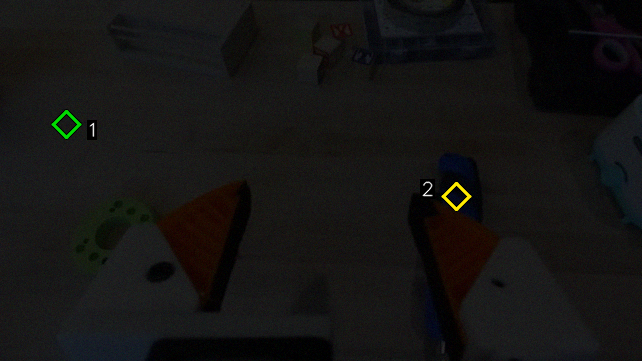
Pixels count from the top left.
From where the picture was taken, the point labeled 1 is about 49.3 centimetres away.
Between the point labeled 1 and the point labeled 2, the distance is 50.6 centimetres.
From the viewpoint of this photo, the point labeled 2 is 39.1 centimetres away.
